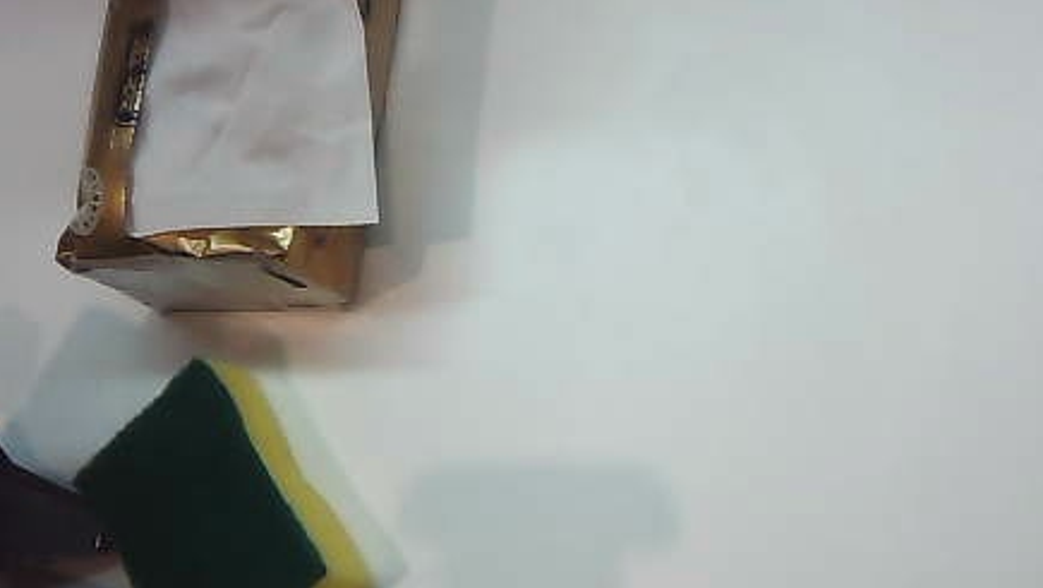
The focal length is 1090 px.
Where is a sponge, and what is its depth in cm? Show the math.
Position in the image: (240, 558)
Edges: (134, 585), (303, 480)
Size in pixels = √((303 − 134)² + (585 − 480)²) = 199 px
True size ≈ 7.1 cm
Distance = focal length × true size / size in pixels = 1090 × 7.1 / 199 = 38.9 cm
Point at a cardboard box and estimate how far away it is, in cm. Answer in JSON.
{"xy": [236, 267], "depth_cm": 37.7}
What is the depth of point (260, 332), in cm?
42.7
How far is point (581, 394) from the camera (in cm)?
36.3
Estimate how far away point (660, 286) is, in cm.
35.8
